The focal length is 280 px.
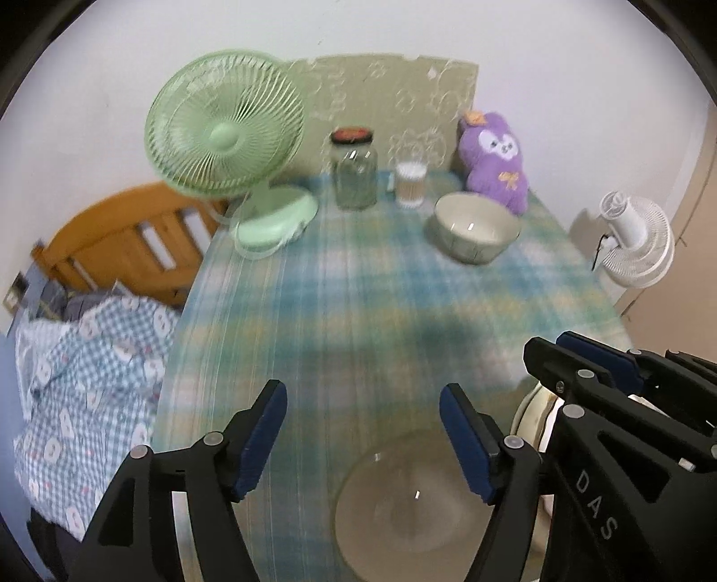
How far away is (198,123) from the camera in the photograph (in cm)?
22.4

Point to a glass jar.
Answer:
[354, 170]

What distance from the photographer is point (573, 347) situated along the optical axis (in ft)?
0.348

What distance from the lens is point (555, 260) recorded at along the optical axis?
388mm

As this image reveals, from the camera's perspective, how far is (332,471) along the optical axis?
23.4 cm

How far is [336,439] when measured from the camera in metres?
0.252

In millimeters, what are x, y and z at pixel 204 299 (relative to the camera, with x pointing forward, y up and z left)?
(369, 19, 236)

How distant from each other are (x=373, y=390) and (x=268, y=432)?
0.662 ft

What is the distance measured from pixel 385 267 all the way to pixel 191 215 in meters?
0.521

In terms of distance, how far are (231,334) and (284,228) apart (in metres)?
0.200

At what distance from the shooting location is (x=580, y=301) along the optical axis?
33.4cm

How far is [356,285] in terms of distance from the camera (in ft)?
1.212

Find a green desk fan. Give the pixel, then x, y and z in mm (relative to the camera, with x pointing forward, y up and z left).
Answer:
[229,143], at (252, 197, 155)

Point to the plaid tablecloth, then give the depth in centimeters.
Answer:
(359,291), 36.3 centimeters

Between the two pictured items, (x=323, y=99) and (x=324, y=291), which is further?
(x=323, y=99)

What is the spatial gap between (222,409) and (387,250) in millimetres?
314

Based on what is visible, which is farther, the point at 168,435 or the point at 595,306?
the point at 595,306

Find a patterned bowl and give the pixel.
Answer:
[475, 233]

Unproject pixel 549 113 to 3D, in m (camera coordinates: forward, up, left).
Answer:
(0.392, 0.454, -0.432)

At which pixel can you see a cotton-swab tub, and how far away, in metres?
[410, 184], 0.435 metres

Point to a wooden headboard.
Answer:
(126, 242)

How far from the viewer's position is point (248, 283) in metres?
0.382

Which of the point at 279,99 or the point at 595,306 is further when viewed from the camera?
the point at 595,306
